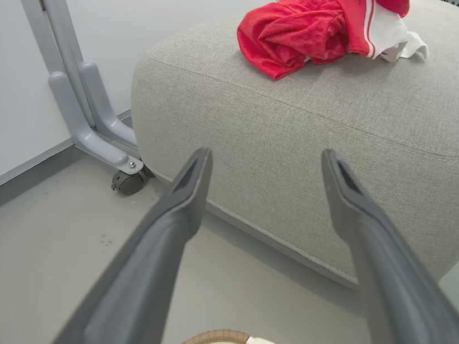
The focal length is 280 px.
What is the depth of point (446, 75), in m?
0.39
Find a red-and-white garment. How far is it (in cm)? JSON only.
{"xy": [304, 34], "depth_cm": 32.9}
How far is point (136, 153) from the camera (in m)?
0.71
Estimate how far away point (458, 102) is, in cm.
34.6
